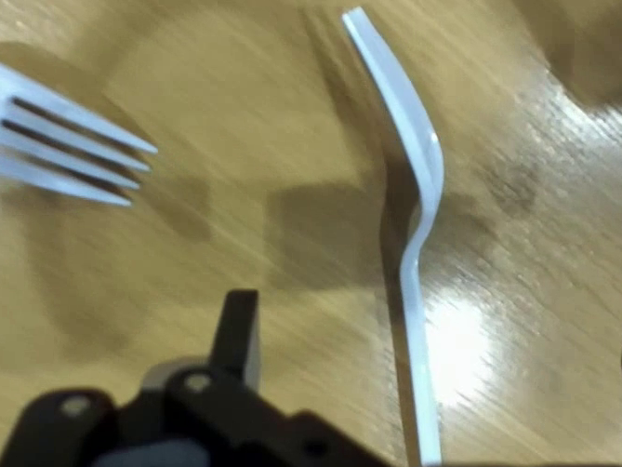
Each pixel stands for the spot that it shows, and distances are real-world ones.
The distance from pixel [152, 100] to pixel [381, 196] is 7cm.
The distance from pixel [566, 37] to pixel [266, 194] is 9cm.
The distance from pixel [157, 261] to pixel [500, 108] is 11cm.
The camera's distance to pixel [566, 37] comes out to 19cm.
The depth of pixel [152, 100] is 18cm.
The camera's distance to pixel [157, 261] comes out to 19cm.
